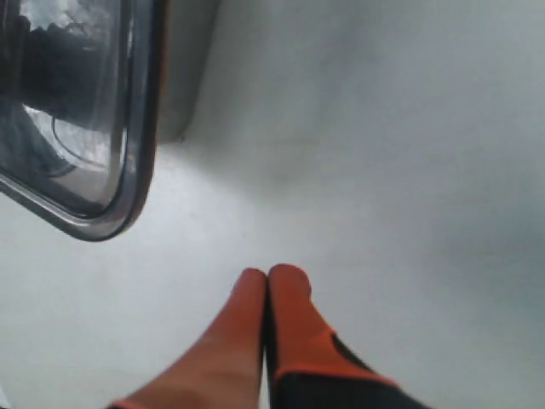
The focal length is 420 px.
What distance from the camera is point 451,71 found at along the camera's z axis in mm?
143

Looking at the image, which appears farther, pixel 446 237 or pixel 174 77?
pixel 174 77

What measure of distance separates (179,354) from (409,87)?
7.39 inches

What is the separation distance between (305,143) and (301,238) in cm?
4.1

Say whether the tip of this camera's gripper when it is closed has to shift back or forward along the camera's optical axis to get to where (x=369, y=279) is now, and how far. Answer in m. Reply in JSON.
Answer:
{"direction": "forward", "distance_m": 0.049}

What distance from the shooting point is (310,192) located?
17.9 centimetres

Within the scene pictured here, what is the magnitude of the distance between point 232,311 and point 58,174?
113 millimetres

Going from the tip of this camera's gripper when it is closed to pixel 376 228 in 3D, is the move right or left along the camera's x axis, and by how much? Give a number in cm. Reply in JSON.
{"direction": "right", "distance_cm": 4.2}

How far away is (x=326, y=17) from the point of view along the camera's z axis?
166mm

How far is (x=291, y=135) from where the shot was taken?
181mm

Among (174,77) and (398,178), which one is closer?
(398,178)

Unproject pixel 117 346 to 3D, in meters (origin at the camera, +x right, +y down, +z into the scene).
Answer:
(-0.098, 0.102, 0.272)

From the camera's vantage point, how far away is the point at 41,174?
0.174 metres

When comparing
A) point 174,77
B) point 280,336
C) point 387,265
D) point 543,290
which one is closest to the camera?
point 280,336

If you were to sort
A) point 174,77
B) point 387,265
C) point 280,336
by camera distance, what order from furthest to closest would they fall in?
point 174,77, point 387,265, point 280,336

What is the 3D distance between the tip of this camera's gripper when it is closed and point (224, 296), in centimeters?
10.1

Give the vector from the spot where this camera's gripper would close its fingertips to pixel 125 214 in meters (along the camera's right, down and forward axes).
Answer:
(-0.051, -0.022, 0.029)

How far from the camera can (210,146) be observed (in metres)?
0.208

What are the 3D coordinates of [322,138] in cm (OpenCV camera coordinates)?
(2.1, -2.0, 17.3)

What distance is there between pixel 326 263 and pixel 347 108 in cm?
6.5

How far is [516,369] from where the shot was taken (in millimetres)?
143

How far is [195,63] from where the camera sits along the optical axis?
0.202m

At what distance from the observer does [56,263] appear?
30.1cm

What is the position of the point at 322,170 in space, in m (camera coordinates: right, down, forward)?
(0.021, -0.007, 0.174)

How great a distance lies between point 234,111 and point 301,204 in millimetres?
55

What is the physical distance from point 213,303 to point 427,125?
0.139 m

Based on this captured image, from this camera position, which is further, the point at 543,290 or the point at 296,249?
the point at 296,249
